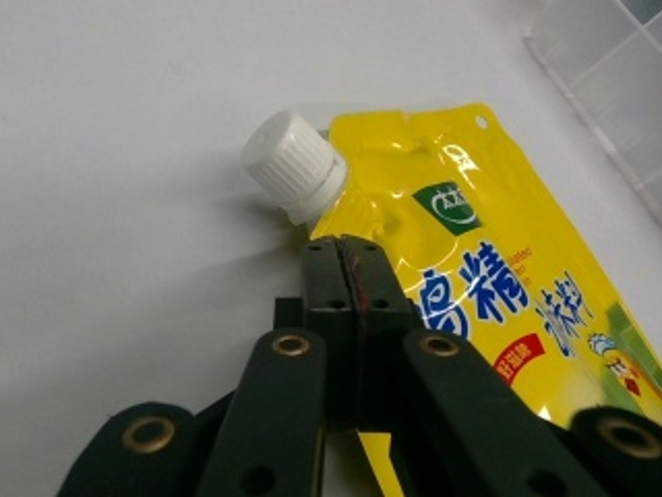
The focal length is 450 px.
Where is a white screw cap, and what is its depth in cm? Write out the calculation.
Location: (290, 164)
Endpoints: (258, 128), (332, 203)
Size in pixels = sqrt((332 - 258)^2 + (203 - 128)^2) = 105 px
Real size: about 2.4 cm
Distance = focal length * real size / size in pixels = 450 * 2.4 / 105 = 10.3 cm
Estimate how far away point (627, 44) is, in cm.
25.5
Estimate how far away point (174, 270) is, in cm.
11.1
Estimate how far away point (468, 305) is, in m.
0.111
